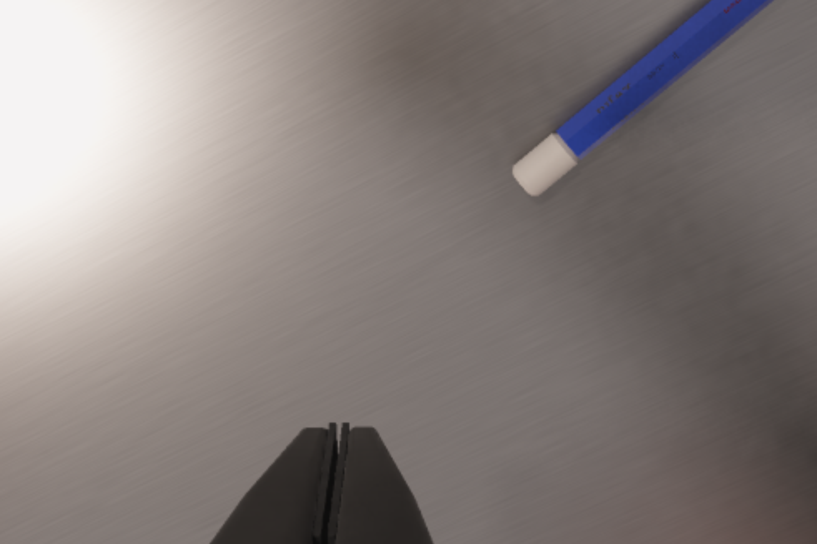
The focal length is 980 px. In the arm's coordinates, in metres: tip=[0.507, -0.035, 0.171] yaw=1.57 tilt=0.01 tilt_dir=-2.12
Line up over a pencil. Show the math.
Pencil: pixel (731, 10)
Where the gripper would land: (375, 203)
Gap right in the image ≈ 0.070 m
Gap up in the image ≈ 0.040 m
Image right, in the arm's axes = (cos(yaw), sin(yaw)) = (cos(1.57), sin(1.57)) = (0.001, 1.000)
Image up, in the arm's axes = (-sin(yaw), cos(yaw)) = (-1.000, 0.001)
Move = gap right × image right + gap up × image up = 0.070 × (0.001, 1.000) + 0.040 × (-1.000, 0.001) = (-0.040, 0.070) m
Target = tip + move = (0.507, -0.035) + (-0.040, 0.070) = (0.467, 0.035) m
Distance to move = √((-0.040)² + 0.070²) = 0.081 m
Already lined up (within 0.02 m)? 0.081 ≥ 0.02, so no
